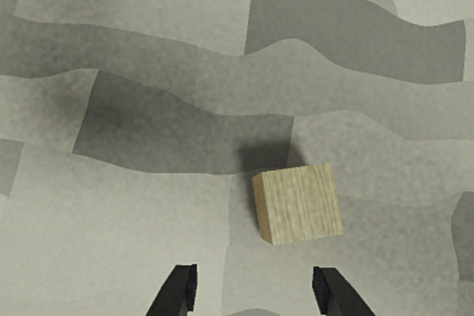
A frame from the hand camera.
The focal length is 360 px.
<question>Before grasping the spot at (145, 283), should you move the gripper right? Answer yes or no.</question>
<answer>No.</answer>
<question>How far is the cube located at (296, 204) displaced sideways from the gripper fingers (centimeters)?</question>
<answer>Right: 3.7 cm.</answer>
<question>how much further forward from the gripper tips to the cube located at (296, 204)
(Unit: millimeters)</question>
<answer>111 mm.</answer>
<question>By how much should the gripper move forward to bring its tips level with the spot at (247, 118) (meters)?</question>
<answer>0.188 m.</answer>
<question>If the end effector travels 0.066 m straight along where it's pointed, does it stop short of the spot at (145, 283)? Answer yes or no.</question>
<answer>Yes.</answer>
